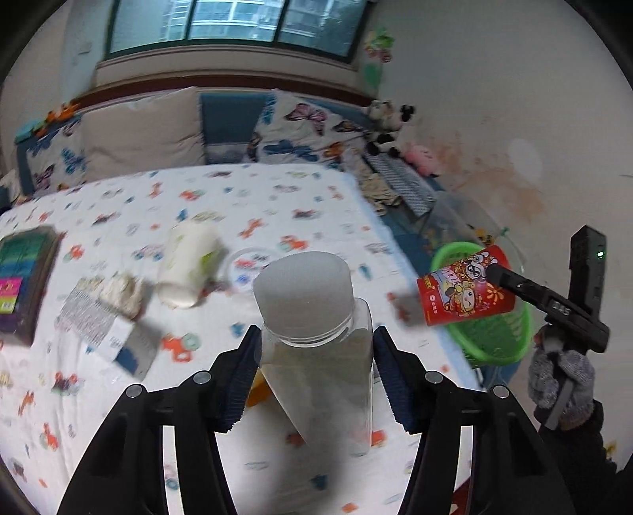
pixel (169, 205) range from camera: 36.0 cm
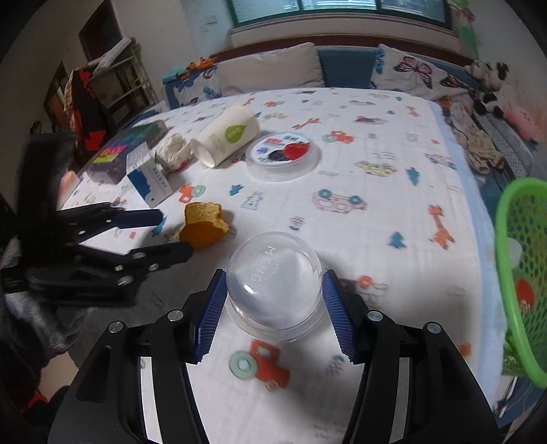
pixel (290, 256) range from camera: 13.6 cm
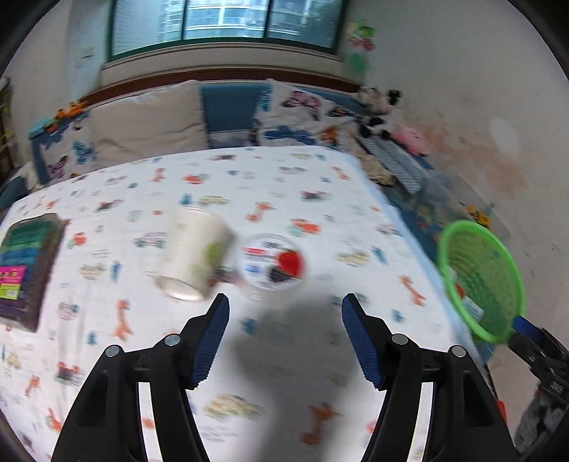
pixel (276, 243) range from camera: 26.9 cm
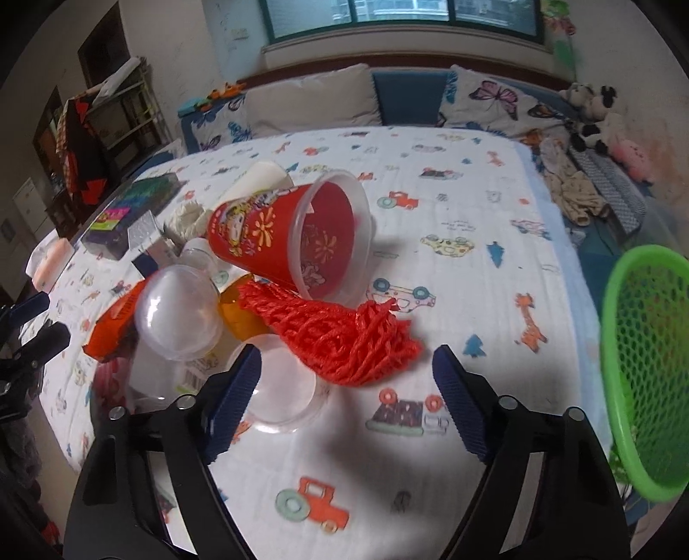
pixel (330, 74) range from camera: 88.2 cm
